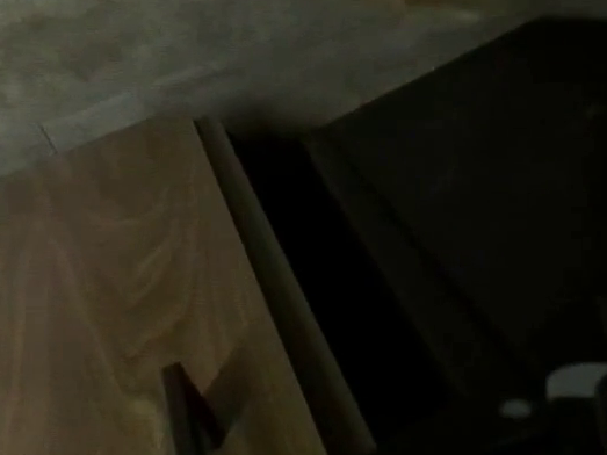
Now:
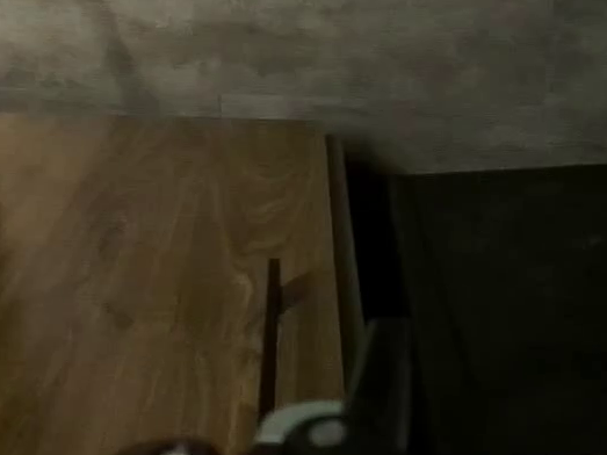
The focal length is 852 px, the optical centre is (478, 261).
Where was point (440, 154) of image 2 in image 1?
[355, 83]
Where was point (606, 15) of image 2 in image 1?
out of view
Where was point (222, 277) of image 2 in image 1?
[109, 418]
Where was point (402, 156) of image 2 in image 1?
[308, 105]
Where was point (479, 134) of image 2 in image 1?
[392, 37]
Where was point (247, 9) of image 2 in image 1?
out of view
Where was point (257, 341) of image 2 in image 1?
out of view
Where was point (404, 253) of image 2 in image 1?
[364, 234]
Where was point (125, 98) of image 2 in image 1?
out of view
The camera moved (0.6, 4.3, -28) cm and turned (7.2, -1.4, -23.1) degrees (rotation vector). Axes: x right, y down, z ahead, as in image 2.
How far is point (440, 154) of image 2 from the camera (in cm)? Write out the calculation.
Match in image 1: (355, 83)
Lens distortion: small
With the camera's turn undone = (355, 83) rotated by (-7.2, 1.4, 23.1) degrees = (435, 161)
Disparity in y = 161 - 154 = 7 px, too small to triangulate
Depth ≈ 121.4 cm
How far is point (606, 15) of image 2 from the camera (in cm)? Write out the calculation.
Match in image 1: out of view, so can't triangulate
Depth ≈ 116.5 cm
